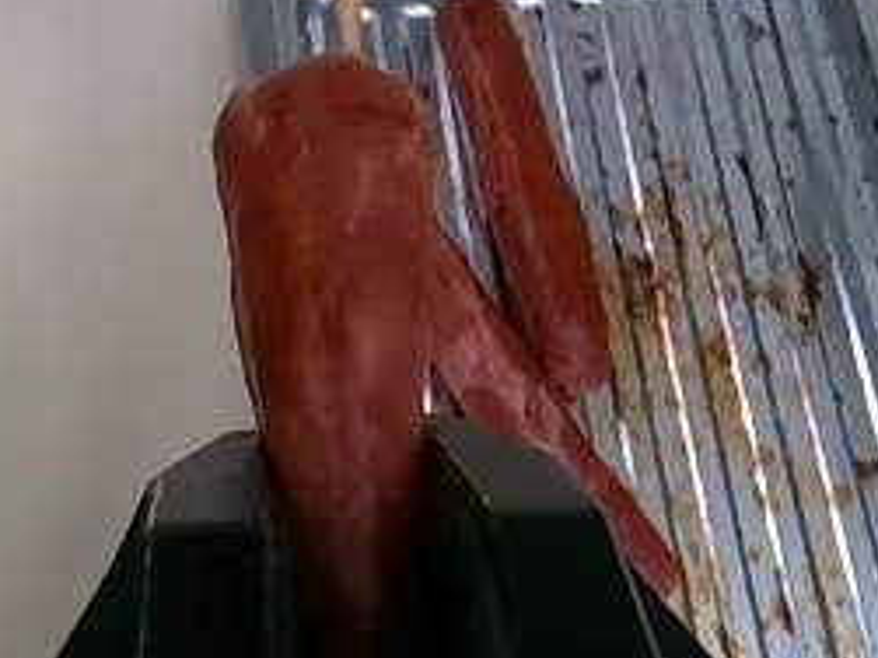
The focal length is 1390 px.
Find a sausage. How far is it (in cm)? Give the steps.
Position in the image: (533, 218)
Edge pixels: (484, 204), (568, 181)
Span in pixels = √((568 - 484)² + (204 - 181)²) = 87 px
True span ≈ 1.7 cm
Depth = focal length × true span / span in pixels = 1390 × 1.7 / 87 = 27.2 cm
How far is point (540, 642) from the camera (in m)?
0.067
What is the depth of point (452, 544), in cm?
8.0
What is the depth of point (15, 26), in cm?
31.6
